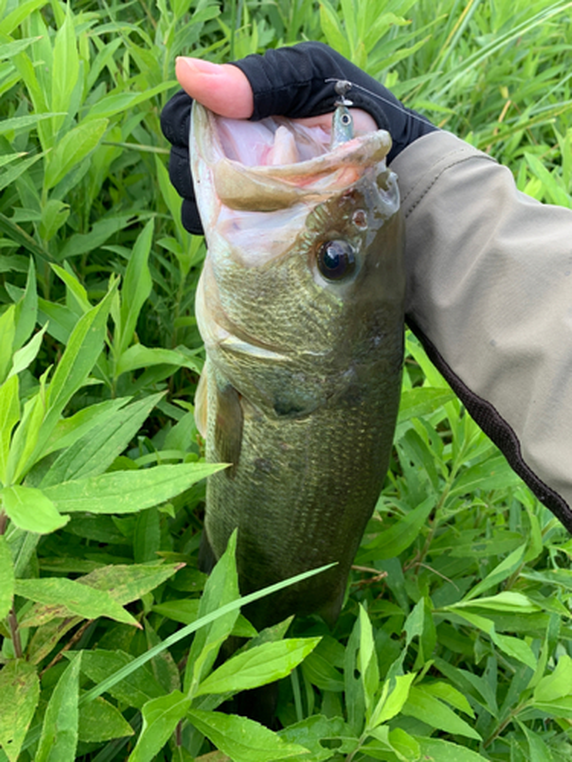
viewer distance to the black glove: 42.0 cm.
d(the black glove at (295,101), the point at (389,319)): 12.2 cm.
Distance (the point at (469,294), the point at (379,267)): 6.0 cm.
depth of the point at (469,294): 41.9 cm.
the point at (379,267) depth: 38.4 cm.
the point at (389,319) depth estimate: 38.7 cm.
